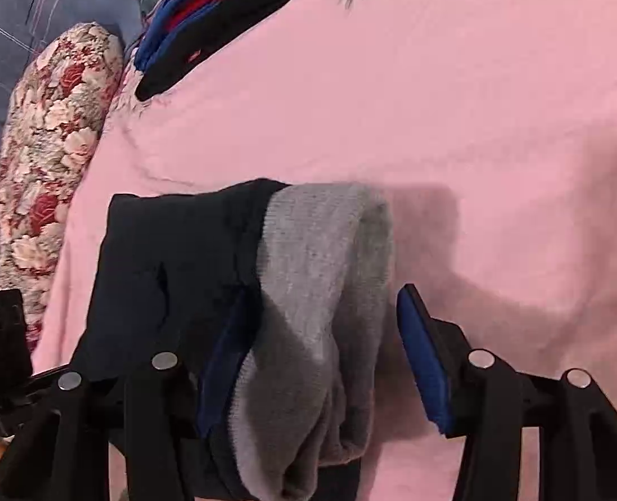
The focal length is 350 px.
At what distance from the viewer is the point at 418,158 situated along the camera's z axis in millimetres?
163

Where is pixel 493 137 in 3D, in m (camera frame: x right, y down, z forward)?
(0.087, -0.051, 0.140)

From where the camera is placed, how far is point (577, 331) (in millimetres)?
96

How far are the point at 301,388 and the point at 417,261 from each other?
3.00 inches

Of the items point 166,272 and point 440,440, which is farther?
point 166,272

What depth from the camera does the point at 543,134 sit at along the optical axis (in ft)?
0.41

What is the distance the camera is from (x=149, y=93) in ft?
1.40

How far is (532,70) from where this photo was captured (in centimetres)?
13.3

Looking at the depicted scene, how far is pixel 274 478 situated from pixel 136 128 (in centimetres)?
49.0

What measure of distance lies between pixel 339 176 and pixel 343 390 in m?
0.12

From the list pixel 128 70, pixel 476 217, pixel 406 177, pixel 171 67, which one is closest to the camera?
pixel 476 217

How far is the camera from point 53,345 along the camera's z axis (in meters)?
0.41

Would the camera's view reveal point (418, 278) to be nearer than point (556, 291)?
No

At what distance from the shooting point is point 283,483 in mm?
100

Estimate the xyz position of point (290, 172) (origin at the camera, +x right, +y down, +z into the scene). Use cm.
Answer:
(-1.2, -4.9, 21.5)

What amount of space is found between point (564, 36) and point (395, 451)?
224mm

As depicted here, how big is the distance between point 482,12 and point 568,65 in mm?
74

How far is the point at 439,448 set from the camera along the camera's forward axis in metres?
0.11

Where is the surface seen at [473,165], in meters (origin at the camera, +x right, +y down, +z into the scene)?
(0.076, -0.038, 0.143)

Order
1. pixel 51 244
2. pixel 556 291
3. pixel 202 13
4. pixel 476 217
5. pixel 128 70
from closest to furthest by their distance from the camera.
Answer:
pixel 556 291
pixel 476 217
pixel 202 13
pixel 51 244
pixel 128 70

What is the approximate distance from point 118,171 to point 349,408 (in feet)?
1.51

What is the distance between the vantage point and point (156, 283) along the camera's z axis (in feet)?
0.59

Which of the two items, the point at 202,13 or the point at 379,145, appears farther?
the point at 202,13
